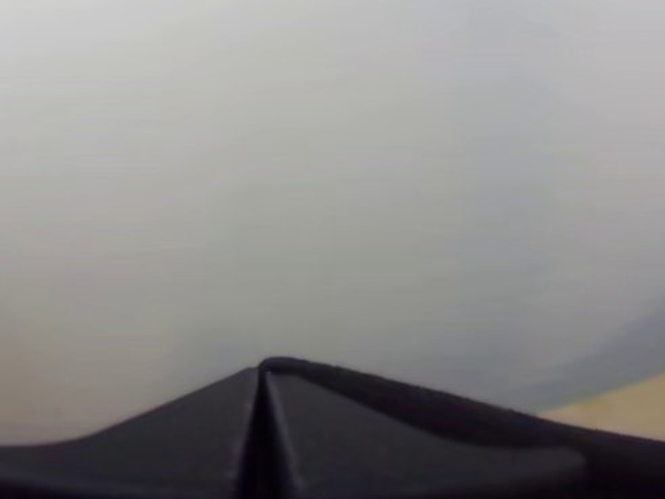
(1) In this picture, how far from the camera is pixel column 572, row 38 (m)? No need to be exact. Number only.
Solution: 0.46
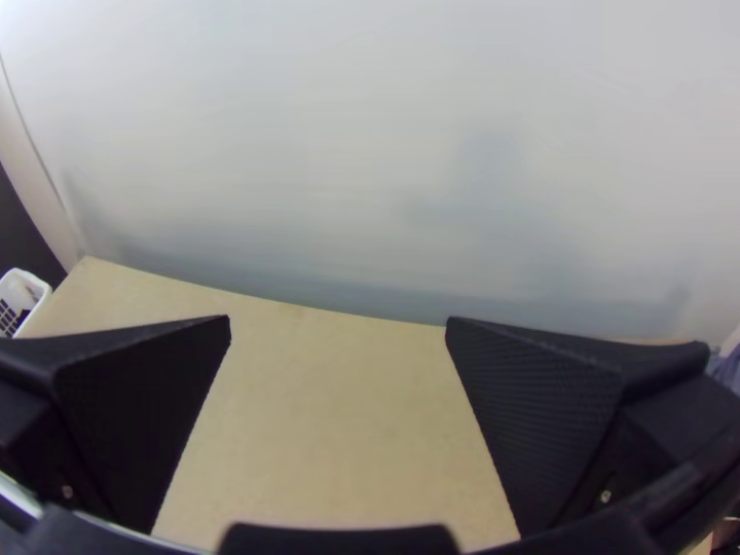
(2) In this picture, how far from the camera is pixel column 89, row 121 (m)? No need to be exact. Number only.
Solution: 0.51
